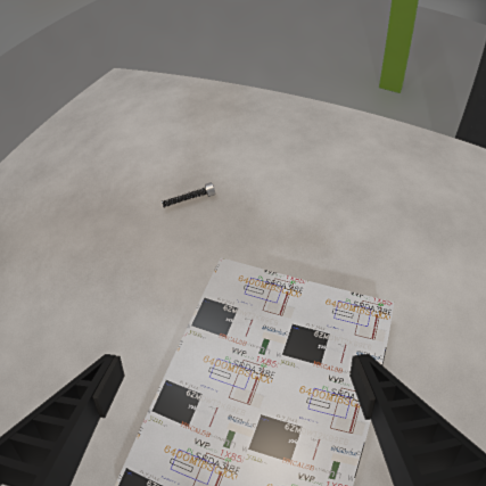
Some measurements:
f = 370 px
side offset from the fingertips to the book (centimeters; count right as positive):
1.0
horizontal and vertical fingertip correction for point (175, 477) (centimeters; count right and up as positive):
[-3.8, -8.8]
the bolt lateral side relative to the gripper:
left
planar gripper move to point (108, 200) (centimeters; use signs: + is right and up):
[-13.4, 2.7]
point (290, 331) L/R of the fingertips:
right
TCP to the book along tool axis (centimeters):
4.9
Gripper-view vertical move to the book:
down
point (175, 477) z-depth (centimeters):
16.5
